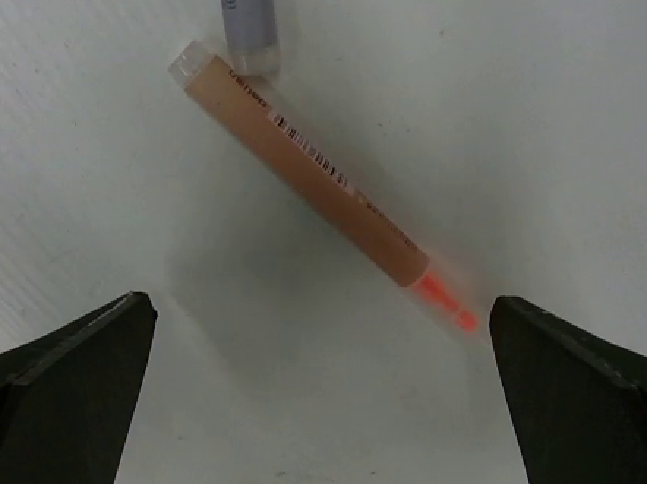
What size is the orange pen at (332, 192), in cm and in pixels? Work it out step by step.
Physical size ≈ 11.0 cm
Edges: (180, 54), (477, 323)
Size in the image = √((477 - 180)² + (323 - 54)²) = 401 px
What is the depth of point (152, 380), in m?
0.175
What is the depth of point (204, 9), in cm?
13.0
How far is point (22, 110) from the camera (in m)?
0.139
